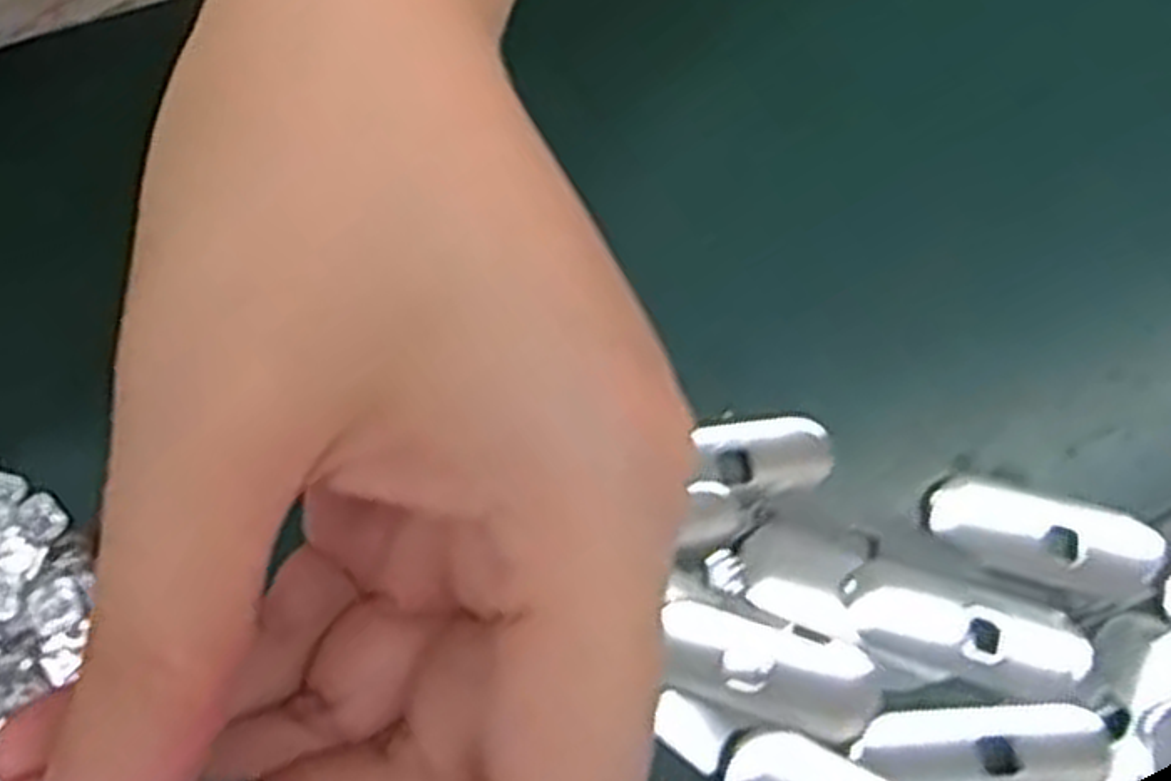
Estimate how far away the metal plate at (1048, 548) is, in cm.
27.7
